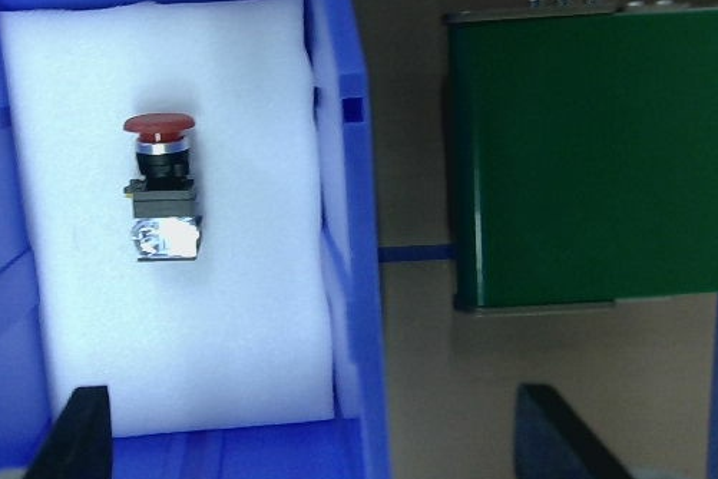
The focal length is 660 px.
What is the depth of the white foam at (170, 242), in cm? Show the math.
Real span ≈ 25.0 cm
Opposite edges: (151, 3), (186, 429)
Apparent span = √((186 − 151)² + (429 − 3)²) = 427 px
Depth = focal length × real span ÷ apparent span = 660 × 25.0 ÷ 427 = 38.6 cm
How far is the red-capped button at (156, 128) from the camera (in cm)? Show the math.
Real span ≈ 3.4 cm
Opposite edges: (123, 128), (189, 128)
Apparent span = 189 − 123 = 66 px
Depth = focal length × real span ÷ apparent span = 660 × 3.4 ÷ 66 = 34.0 cm
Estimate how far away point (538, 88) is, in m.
0.34
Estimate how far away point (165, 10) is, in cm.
36.6
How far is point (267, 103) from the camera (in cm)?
37.3
